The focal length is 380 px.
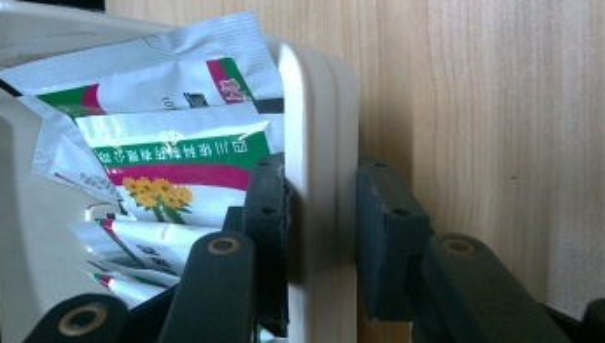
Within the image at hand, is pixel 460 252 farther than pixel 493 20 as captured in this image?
No

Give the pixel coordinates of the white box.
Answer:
(310, 123)

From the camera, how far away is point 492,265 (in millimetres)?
66

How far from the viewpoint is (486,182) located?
0.11 metres

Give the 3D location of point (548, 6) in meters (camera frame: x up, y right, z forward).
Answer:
(0.040, 0.059, 0.094)

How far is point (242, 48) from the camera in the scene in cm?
7.8

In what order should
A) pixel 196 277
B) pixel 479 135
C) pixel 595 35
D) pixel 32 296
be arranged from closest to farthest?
pixel 196 277 → pixel 595 35 → pixel 479 135 → pixel 32 296

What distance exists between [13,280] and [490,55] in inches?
8.34

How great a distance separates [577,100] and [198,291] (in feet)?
0.31

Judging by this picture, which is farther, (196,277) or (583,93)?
(583,93)

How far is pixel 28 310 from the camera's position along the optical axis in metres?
0.17

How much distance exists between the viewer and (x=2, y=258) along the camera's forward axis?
0.17 m

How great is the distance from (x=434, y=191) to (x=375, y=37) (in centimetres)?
5.8

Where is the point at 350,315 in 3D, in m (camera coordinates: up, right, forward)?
(-0.035, 0.011, 0.092)

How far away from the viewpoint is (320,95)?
0.08 metres

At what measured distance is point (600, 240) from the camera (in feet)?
0.29

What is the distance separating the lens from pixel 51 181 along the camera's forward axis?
0.17 m
